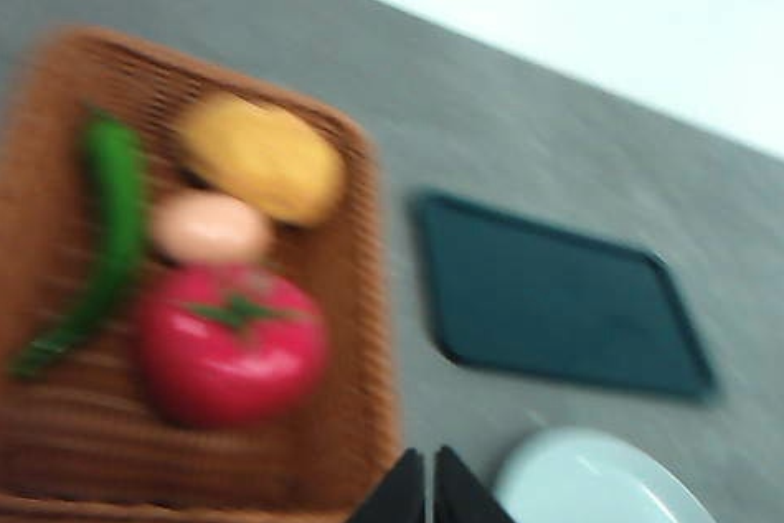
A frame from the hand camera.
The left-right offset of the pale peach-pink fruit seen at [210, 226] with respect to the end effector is 11.9 centimeters left.
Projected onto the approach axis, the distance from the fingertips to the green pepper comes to 25.6 centimeters.
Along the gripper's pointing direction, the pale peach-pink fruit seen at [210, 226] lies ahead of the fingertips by 28.3 centimeters.
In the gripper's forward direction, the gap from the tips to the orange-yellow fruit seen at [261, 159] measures 32.0 centimeters.
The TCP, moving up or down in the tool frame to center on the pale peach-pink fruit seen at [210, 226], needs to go 3.8 centimeters down.
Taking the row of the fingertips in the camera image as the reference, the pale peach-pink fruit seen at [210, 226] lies above it.
